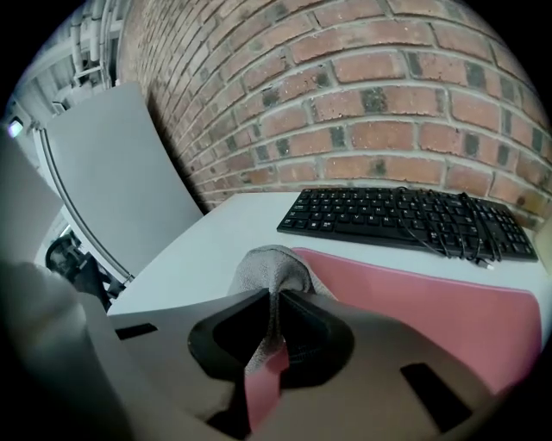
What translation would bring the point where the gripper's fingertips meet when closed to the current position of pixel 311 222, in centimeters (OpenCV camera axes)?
(5.8, -5.5, 7.6)

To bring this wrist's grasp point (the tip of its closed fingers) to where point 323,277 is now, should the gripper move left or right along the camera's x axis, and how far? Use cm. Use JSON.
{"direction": "right", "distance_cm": 5.8}

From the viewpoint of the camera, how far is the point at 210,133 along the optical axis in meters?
0.350

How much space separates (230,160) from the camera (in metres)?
0.390

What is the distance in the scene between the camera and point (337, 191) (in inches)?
8.67

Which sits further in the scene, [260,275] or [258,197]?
[258,197]

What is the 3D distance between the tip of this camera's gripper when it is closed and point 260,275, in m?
0.012

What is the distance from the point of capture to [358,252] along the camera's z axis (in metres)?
0.138

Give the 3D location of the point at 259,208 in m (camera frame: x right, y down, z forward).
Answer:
(-0.042, -0.039, 0.315)

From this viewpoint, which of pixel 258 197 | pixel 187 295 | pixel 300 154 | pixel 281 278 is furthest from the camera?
pixel 258 197

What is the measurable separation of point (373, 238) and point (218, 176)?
0.534 meters

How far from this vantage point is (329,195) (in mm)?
218

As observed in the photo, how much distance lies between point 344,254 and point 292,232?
0.256 feet

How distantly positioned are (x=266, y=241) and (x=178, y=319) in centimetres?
16.7

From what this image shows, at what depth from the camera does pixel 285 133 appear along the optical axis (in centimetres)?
24.8

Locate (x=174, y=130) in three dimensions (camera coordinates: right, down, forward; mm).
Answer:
(-475, -439, 436)

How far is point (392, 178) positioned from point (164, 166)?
819mm

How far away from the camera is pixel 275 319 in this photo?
0.100 metres

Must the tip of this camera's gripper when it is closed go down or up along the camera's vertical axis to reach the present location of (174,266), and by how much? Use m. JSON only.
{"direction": "down", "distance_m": 0.039}

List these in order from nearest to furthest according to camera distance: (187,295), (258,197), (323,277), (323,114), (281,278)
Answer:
1. (281,278)
2. (323,277)
3. (187,295)
4. (323,114)
5. (258,197)

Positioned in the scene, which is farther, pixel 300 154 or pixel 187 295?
pixel 300 154

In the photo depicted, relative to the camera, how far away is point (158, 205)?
47.9 cm

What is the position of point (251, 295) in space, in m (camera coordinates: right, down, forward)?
(-0.019, 0.054, 0.089)

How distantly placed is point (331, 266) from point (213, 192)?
0.621 metres

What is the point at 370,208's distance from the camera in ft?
0.525

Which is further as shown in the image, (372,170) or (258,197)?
(258,197)

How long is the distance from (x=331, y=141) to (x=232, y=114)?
26.3 cm
